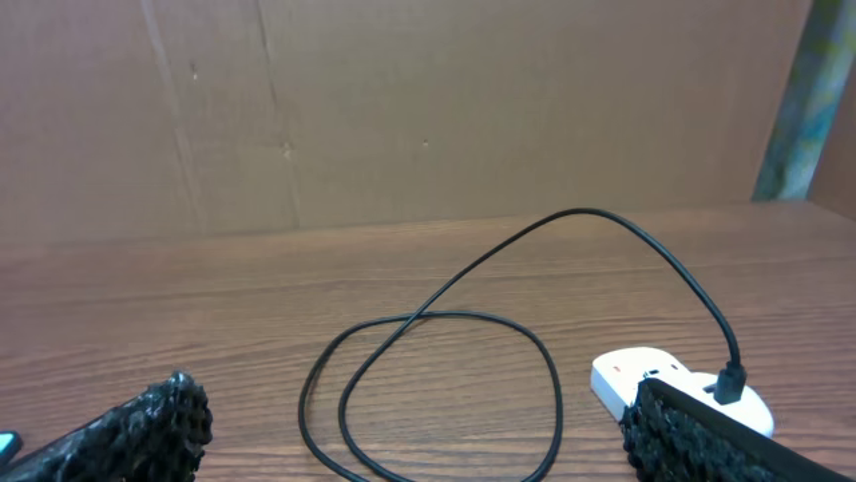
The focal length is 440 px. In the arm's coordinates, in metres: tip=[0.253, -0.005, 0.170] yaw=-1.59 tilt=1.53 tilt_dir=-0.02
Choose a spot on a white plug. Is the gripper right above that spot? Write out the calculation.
White plug: pixel (622, 367)
Where the gripper would land: below the image
Error right in the image ~ 0.137 m
Error up in the image ~ 0.176 m
Image right, in the arm's axes = (cos(yaw), sin(yaw)) = (cos(-1.59), sin(-1.59)) = (-0.019, -1.000)
Image up, in the arm's axes = (-sin(yaw), cos(yaw)) = (1.000, -0.019)
Move = error right * image right + error up * image up = 0.137 * (-0.019, -1.000) + 0.176 * (1.000, -0.019) = (0.173, -0.140) m
Goal = tip + move = (0.253, -0.005) + (0.173, -0.140) = (0.426, -0.145) m
Distance to move = sqrt(0.173**2 + (-0.140)**2) = 0.223 m
Lined up (within 0.02 m)? 0.223 >= 0.02, so no
